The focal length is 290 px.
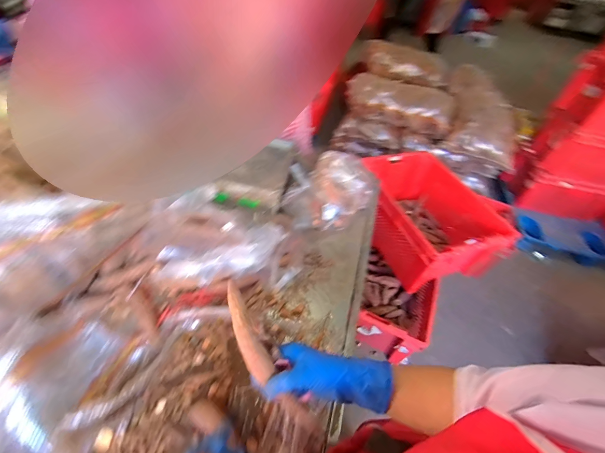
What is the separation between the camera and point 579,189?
186.8cm

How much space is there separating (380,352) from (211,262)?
109.2 cm

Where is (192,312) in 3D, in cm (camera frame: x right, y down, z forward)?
(-22.3, 17.4, 58.7)

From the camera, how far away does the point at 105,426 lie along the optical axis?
0.435m

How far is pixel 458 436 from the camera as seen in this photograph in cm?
21.5

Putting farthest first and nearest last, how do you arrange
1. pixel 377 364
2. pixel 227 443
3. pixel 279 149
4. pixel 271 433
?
pixel 279 149, pixel 271 433, pixel 377 364, pixel 227 443

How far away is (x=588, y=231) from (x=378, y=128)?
5.506 ft

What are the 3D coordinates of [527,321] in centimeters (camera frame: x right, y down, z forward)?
(137.1, 58.0, 173.8)

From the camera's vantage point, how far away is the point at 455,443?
21.0cm

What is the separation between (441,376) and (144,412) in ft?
1.503

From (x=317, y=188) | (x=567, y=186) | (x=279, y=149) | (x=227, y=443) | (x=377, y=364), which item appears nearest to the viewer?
(x=227, y=443)

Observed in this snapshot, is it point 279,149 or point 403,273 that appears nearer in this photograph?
point 279,149

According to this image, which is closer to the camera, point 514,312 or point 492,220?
point 492,220

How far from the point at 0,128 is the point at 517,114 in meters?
2.891

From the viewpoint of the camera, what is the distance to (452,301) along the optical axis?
178.1 cm

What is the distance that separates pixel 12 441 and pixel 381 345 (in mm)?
1257

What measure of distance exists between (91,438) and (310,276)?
1.525 feet

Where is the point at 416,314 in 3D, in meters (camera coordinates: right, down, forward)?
(0.544, 0.421, 1.374)

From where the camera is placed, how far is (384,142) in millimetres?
2033

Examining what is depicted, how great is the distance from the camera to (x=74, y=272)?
1.770ft

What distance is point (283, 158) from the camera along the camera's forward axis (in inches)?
34.83

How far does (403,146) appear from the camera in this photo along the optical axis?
2003mm

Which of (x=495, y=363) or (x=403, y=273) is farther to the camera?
(x=495, y=363)
